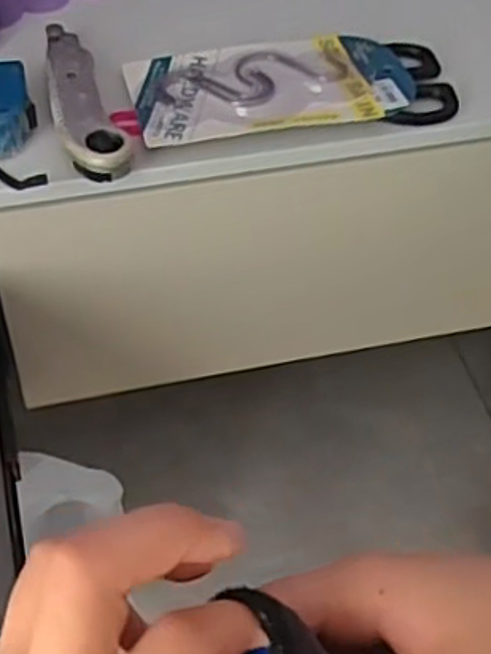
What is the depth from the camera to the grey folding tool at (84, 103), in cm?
55.9
